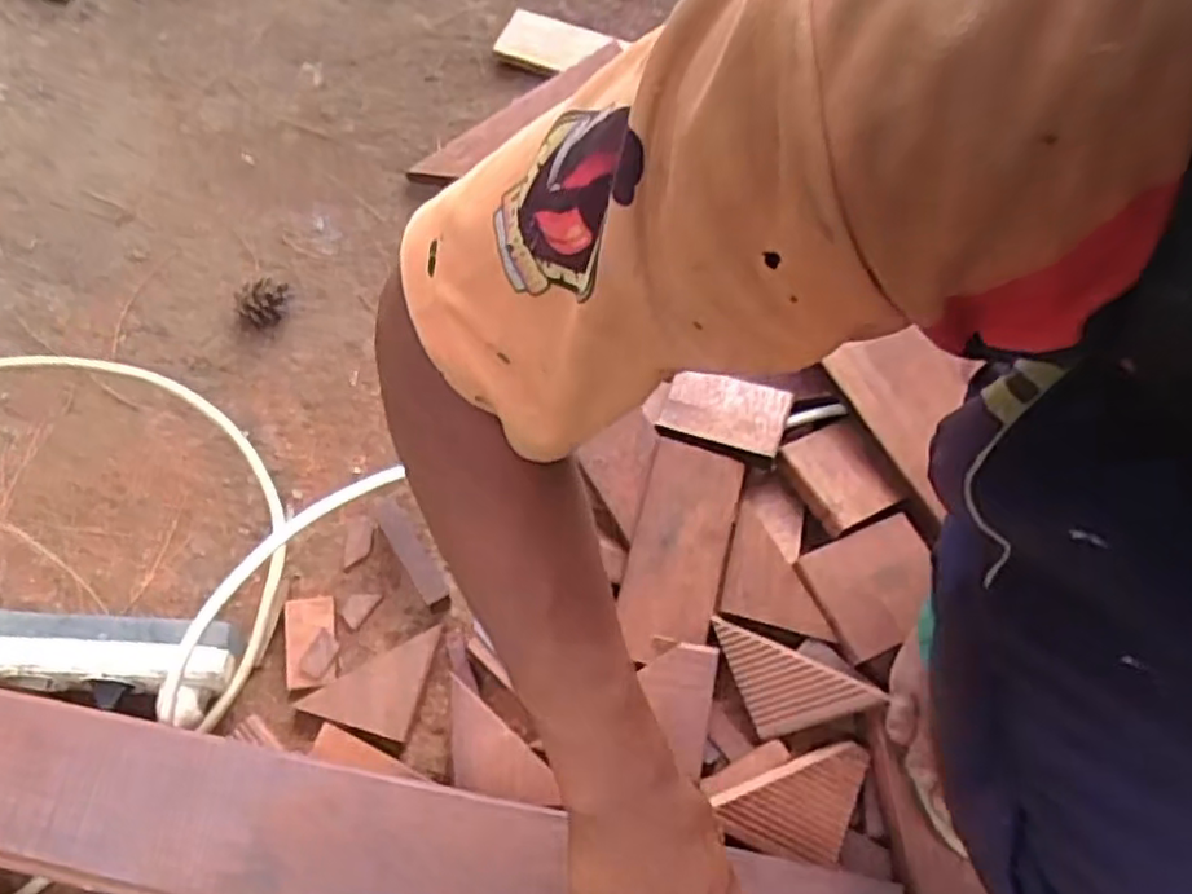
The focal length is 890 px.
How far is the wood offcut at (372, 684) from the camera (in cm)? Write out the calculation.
Endpoints: (436, 626), (394, 746)
Real size ≈ 8.8 cm
Size in pixels = sqrt((436 - 394)^2 + (746 - 626)^2) = 127 px
Depth = focal length * real size / size in pixels = 890 * 8.8 / 127 = 61.7 cm
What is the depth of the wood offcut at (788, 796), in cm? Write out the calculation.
Endpoints: (708, 798), (858, 798)
Real size ≈ 9.5 cm
Size in pixels = 858 - 708 = 150 px
Depth = focal length * real size / size in pixels = 890 * 9.5 / 150 = 56.4 cm
